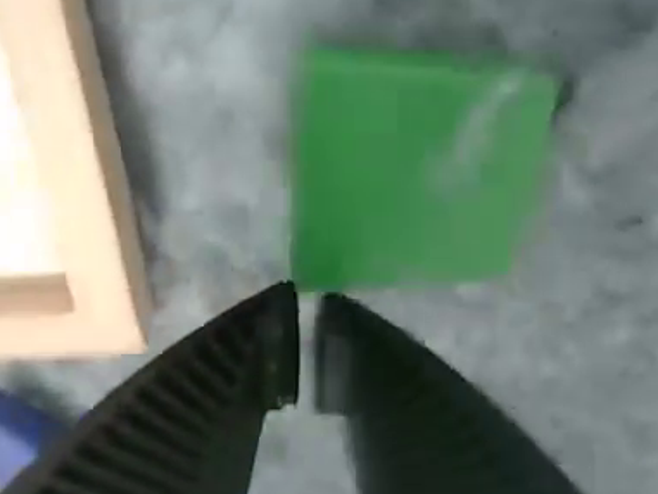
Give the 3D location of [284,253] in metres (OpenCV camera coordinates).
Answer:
(-0.008, 0.001, 0.135)

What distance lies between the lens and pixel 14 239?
5.28 inches

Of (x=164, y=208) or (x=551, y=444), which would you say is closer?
(x=164, y=208)

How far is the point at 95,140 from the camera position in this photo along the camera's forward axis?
11.6cm

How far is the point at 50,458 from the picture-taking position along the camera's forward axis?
0.294ft

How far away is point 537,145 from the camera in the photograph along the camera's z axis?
0.118 m

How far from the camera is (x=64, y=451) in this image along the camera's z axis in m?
0.091

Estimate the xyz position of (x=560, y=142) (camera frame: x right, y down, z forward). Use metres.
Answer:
(0.036, -0.016, 0.121)

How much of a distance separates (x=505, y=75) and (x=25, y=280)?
87 millimetres

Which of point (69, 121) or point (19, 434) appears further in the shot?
point (19, 434)

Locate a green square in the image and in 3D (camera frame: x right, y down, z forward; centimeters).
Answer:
(423,168), at (1.5, -1.2, 12.1)

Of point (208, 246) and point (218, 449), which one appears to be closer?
point (218, 449)

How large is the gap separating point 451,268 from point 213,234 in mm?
41

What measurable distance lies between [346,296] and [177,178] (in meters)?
0.034

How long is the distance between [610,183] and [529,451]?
50mm

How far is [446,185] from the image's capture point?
0.401 ft

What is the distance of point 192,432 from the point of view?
0.317 feet

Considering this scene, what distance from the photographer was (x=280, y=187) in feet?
0.422
